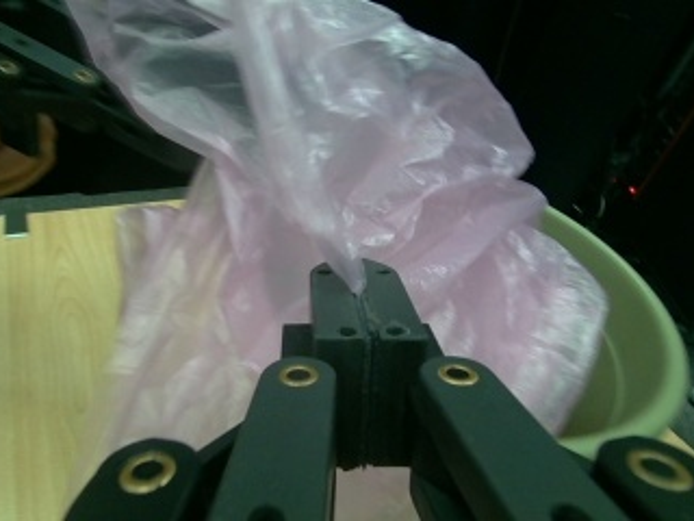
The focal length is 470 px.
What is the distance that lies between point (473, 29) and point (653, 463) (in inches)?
59.87

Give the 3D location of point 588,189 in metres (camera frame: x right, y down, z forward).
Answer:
(0.852, -0.250, 1.738)

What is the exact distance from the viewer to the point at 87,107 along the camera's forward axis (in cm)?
15.4

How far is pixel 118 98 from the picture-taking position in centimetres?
15.7

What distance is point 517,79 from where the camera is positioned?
1490 millimetres

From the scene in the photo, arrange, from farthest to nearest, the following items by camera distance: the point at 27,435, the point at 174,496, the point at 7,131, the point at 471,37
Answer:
the point at 471,37 → the point at 27,435 → the point at 7,131 → the point at 174,496

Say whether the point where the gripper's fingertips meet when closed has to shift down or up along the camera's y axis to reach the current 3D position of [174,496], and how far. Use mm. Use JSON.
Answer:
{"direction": "down", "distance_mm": 19}

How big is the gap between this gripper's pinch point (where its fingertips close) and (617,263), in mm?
222

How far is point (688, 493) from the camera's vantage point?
0.052m

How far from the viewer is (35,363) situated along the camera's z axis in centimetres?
34.6

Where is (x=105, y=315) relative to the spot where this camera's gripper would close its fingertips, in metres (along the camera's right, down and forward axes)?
(-0.213, 0.042, 0.286)

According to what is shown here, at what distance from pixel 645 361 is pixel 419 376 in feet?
0.675

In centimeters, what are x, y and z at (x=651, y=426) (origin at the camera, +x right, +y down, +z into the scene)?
(11.0, 6.0, 17.9)

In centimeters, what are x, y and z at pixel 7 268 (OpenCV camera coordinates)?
(-31.7, 0.7, 41.4)

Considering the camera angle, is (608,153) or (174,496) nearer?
(174,496)

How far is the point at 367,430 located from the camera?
8.1 centimetres

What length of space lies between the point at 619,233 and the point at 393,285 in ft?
7.259

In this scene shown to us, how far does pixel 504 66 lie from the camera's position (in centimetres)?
145.2

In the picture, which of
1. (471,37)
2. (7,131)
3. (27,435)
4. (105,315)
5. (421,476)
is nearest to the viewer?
(421,476)

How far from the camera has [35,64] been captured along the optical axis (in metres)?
0.145

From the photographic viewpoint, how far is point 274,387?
6.6 cm

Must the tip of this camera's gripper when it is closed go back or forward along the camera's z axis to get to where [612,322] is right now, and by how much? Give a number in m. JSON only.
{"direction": "forward", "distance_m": 0.152}

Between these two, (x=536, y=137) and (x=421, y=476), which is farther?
(x=536, y=137)

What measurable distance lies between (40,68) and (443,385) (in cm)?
15.9

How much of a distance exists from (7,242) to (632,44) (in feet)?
4.909

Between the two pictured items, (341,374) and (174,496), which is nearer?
(174,496)

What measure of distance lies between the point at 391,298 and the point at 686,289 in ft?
6.379
